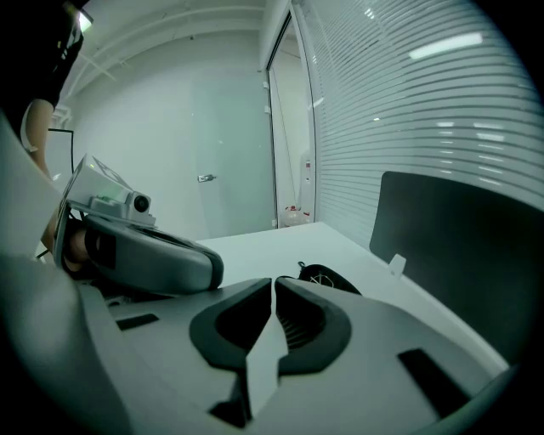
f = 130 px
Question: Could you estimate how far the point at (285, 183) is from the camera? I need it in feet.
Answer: 5.0 feet

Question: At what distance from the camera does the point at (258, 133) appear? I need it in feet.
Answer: 3.9 feet

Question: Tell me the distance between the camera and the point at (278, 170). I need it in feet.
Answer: 4.7 feet

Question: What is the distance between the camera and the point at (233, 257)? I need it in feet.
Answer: 1.2 feet

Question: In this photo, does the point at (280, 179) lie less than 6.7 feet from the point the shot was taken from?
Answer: yes

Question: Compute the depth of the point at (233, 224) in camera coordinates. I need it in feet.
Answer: 4.5 feet

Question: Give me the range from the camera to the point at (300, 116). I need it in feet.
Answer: 4.5 feet

